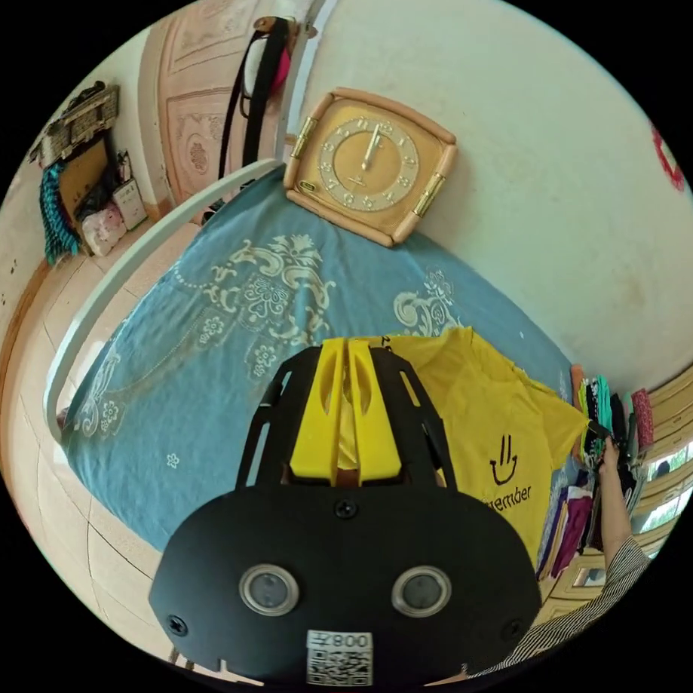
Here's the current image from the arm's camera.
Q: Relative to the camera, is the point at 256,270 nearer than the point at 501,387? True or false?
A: True.
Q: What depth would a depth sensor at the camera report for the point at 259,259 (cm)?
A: Roughly 54.1 cm.
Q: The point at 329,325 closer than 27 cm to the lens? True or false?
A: False.
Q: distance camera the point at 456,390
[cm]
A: Roughly 56.1 cm.
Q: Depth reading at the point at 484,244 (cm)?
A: Roughly 74.3 cm.
